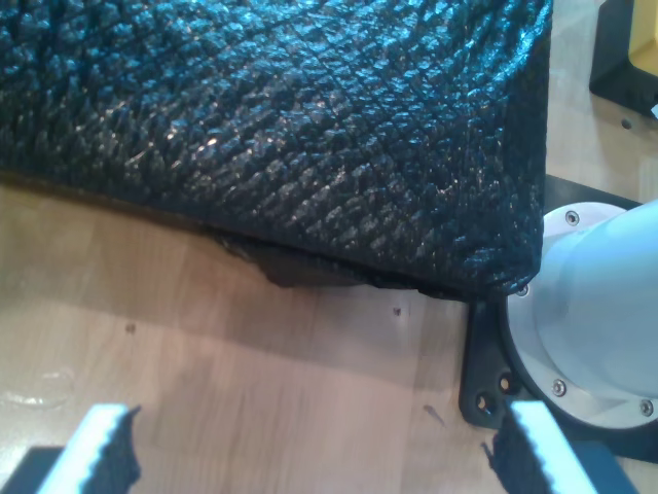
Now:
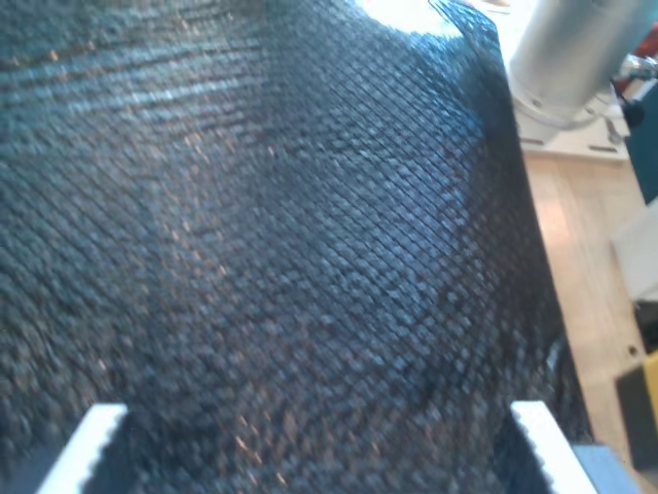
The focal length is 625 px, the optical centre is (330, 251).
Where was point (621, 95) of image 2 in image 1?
out of view
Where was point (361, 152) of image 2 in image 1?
out of view
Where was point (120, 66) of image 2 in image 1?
out of view
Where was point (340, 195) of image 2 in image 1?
out of view
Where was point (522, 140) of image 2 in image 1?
out of view
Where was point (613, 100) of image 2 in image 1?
out of view
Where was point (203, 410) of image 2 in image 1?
out of view
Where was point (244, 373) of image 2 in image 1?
out of view
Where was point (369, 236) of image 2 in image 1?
out of view
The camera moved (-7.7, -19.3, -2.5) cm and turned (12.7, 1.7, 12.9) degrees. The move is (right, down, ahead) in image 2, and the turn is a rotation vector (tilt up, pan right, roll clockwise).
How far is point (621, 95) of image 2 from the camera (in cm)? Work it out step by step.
In image 1: out of view, so can't triangulate
Depth by eye ≈ 62.2 cm
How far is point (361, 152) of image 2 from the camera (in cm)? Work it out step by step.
In image 1: out of view, so can't triangulate
Depth by eye ≈ 42.3 cm
